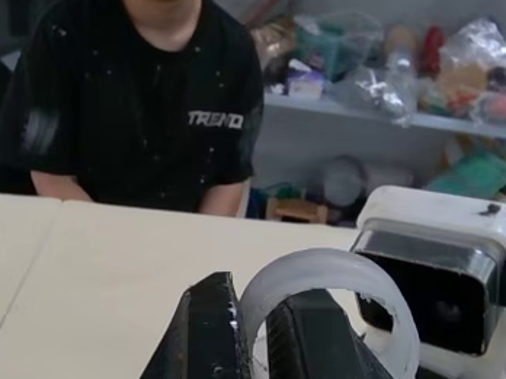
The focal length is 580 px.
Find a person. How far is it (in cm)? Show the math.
Pixel: (150, 58)
Edges: (31, 37), (258, 60)
Apparent size = sqrt((258 - 31)^2 + (60 - 37)^2) = 228 px
Actual size ≈ 38.3 cm
Distance from the camera = focal length * actual size / apparent size = 580 * 38.3 / 228 = 97.4 cm
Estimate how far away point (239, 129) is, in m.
1.02
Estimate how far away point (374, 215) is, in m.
0.18
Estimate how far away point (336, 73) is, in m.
1.52
